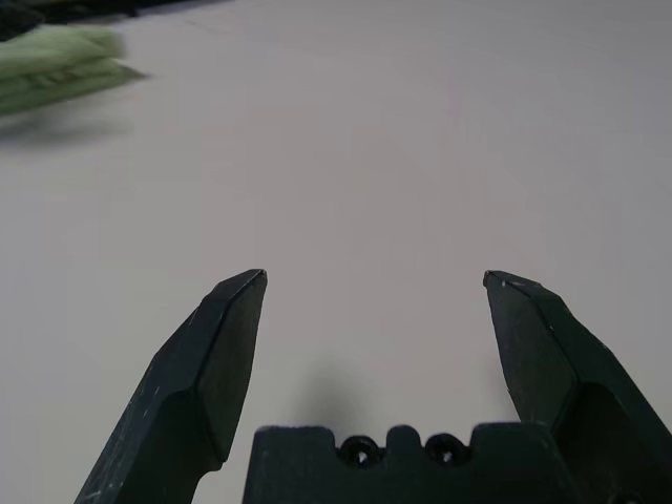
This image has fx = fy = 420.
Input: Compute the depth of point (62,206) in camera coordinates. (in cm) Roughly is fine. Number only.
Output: 26
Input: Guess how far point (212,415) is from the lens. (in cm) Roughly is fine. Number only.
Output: 9
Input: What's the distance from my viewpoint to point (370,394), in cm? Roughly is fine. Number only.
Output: 16
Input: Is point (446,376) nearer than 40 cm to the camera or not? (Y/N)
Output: Y
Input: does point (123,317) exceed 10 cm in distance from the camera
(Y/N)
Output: Y
